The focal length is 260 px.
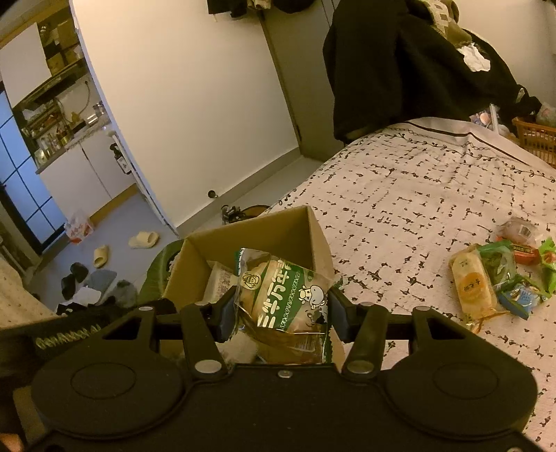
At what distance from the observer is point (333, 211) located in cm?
39.6

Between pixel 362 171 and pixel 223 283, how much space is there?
0.992 ft

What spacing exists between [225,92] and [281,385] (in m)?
1.406

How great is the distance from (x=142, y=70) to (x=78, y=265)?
1.326 metres

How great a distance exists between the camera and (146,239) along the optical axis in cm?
132.7

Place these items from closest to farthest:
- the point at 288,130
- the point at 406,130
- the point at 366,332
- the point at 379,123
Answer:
the point at 366,332 → the point at 406,130 → the point at 379,123 → the point at 288,130

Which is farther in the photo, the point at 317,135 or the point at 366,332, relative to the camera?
the point at 317,135

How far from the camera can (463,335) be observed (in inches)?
2.42

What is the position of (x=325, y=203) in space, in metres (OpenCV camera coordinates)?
(0.065, -0.041, 0.415)

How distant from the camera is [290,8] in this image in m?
0.864

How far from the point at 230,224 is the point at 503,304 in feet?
1.032

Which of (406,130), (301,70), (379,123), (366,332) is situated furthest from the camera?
(301,70)

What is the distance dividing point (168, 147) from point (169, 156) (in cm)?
4.6

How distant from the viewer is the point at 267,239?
293mm

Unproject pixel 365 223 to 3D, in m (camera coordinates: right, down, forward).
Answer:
(0.113, -0.008, 0.353)

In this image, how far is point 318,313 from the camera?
4.78 inches

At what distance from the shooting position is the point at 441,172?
36.9 cm

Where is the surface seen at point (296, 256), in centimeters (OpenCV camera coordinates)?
(1.4, 3.2, 30.6)

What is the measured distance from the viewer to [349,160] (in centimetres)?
47.4

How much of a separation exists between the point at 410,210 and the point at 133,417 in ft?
1.230

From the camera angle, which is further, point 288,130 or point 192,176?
point 288,130

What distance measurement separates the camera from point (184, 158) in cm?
120.3

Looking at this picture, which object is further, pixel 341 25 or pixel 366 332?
pixel 341 25
